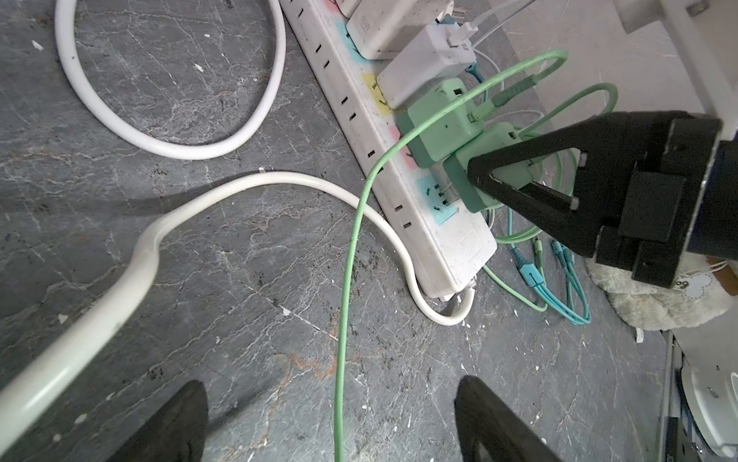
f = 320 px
The spot at (345, 98) appears at a camera distance of 23.1 cm.
The straight-line distance between the spot at (341, 458) and the spot at (276, 4) is 27.0 cm.
The z-distance from the camera to the spot at (341, 458) is 16.4 cm.
From the spot at (33, 448) to the spot at (136, 321) it is 4.5 cm.
The estimated depth of the spot at (33, 448) from the camera is 9.7 cm.
Along the viewing axis, the spot at (136, 321) lies beyond the spot at (65, 448) by 2.3 cm.
The front-to-back separation from the spot at (54, 269) back to the spot at (276, 4) is 10.7 cm.
Between the spot at (345, 98) and the spot at (54, 269), the distance is 19.0 cm.
